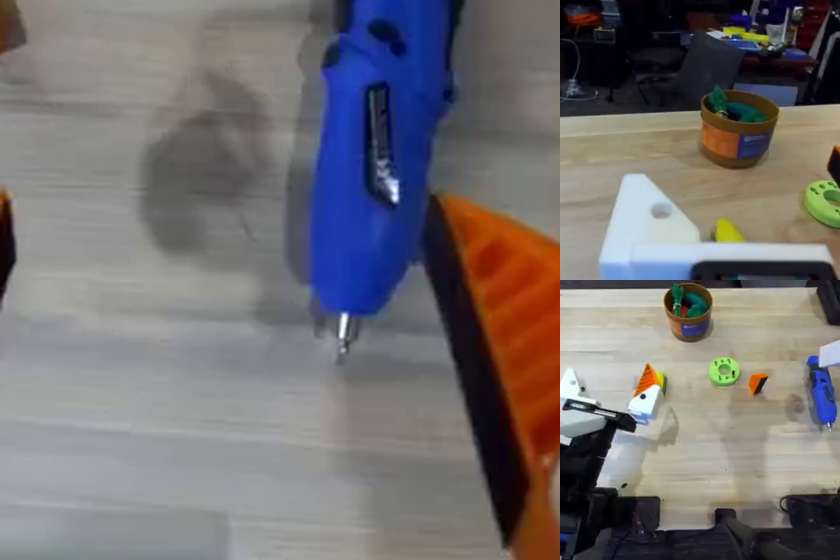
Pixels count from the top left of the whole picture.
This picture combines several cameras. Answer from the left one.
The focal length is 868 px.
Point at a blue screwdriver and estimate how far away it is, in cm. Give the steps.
Pixel: (390, 77)
Opposite edges: (320, 72), (452, 90)
Apparent size = sqrt((452 - 320)**2 + (90 - 72)**2) = 133 px
True size ~ 5.3 cm
Depth = focal length * true size / apparent size = 868 * 5.3 / 133 = 34.6 cm
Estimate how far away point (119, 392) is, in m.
0.405
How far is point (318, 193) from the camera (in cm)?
35.4
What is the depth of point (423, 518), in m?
0.405
